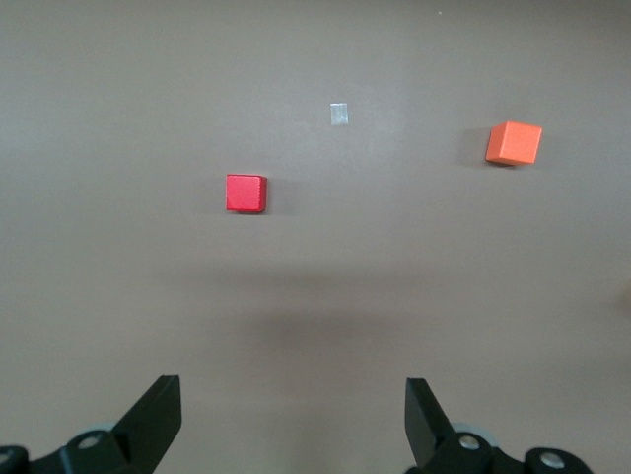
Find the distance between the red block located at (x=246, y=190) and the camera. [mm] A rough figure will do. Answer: 526
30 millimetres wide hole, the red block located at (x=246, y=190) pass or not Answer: no
